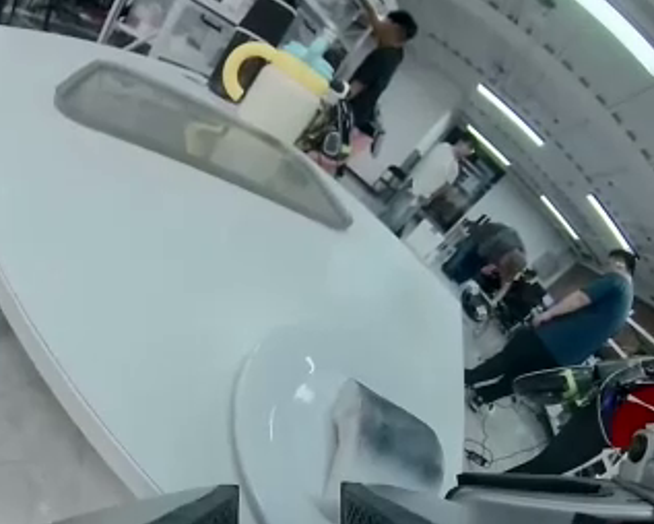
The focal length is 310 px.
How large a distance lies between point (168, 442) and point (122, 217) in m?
0.131

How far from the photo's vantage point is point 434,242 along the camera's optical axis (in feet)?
8.576

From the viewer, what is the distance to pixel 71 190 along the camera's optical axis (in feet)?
0.484

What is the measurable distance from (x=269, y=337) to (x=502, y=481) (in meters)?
0.151

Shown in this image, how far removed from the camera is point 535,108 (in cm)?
388.0

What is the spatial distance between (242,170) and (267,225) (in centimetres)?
9.6

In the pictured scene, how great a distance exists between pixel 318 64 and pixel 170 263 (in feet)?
1.543

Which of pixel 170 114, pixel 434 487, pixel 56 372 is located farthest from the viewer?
pixel 170 114

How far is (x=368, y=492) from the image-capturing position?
0.082m

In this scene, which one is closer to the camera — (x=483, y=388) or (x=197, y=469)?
(x=197, y=469)

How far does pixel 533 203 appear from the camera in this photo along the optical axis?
15.177ft

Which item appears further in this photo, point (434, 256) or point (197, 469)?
point (434, 256)

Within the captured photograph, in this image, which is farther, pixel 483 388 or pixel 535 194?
pixel 535 194

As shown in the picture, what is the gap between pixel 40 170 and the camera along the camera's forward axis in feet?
0.468

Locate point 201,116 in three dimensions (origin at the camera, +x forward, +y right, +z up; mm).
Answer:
(395, -163, 201)

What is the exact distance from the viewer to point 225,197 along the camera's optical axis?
0.263 metres

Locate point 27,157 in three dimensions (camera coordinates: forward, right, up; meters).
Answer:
(0.142, -0.176, 0.074)

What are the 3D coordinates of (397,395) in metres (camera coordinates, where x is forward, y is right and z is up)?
(0.206, 0.051, -0.093)

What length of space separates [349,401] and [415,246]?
2.622m

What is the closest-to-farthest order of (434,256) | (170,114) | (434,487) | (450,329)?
(434,487), (170,114), (450,329), (434,256)

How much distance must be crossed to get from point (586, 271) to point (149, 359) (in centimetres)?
606.7

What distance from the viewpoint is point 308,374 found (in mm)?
157

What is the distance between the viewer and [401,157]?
501.0 centimetres
